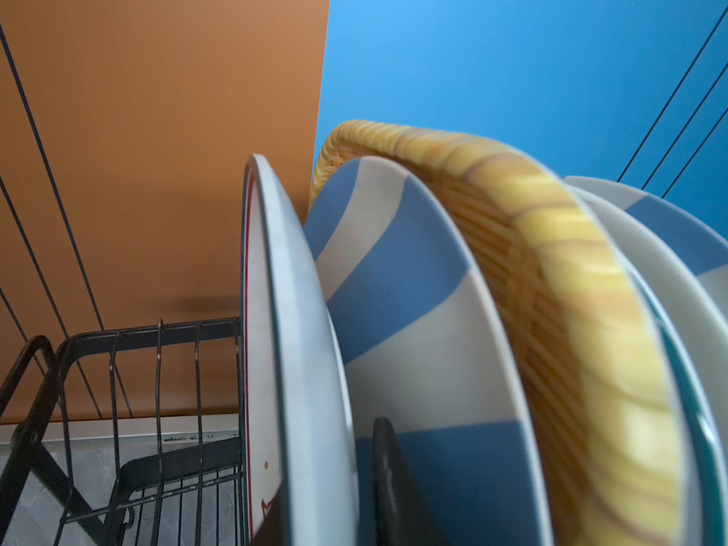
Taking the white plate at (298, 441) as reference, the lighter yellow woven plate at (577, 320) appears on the right side in the photo.
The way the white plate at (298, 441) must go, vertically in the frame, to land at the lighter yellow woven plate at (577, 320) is up.
